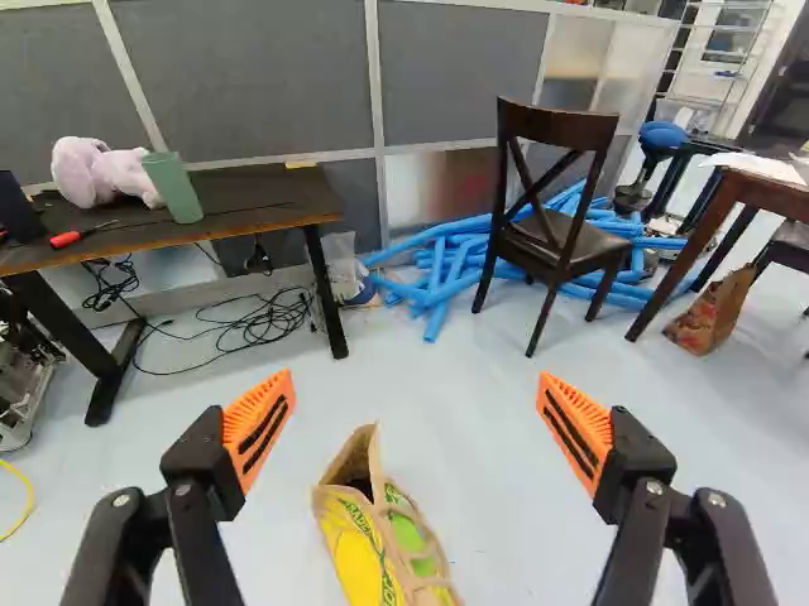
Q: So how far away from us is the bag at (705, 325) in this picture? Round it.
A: 1.26 m.
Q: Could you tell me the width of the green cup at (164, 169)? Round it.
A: 0.08 m.
